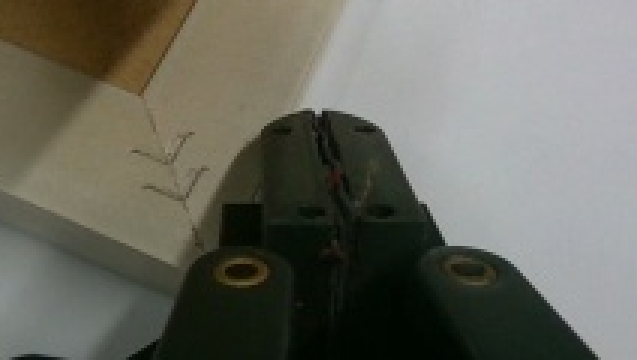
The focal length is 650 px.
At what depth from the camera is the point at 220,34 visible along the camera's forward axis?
0.12 m

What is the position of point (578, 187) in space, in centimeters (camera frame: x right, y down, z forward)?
(5.3, 0.1, 13.9)

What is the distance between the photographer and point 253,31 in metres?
0.12

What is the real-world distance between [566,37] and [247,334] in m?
0.12

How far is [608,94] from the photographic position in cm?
15.0

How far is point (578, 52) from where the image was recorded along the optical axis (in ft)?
0.50

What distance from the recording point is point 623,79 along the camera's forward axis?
6.02 inches

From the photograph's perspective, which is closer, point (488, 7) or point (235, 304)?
point (235, 304)

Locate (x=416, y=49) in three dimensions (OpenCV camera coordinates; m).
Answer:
(0.021, -0.029, 0.144)

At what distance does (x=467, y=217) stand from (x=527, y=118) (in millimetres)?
28

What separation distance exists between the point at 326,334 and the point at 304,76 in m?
0.05

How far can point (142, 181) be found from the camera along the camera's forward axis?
9.8 centimetres

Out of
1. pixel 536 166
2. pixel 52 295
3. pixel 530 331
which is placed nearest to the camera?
pixel 530 331

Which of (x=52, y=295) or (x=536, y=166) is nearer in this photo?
(x=52, y=295)

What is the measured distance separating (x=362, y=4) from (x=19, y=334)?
95 millimetres

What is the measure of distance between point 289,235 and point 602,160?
0.298ft

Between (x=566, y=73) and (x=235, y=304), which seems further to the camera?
(x=566, y=73)

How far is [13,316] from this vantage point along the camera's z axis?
3.70 inches

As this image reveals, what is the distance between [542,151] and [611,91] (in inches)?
0.98

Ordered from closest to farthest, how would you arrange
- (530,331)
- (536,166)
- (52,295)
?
(530,331)
(52,295)
(536,166)

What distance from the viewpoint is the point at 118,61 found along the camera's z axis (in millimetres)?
111

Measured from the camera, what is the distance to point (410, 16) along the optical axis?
0.478ft

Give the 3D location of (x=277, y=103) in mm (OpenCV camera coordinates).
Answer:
(-7, -13, 112)
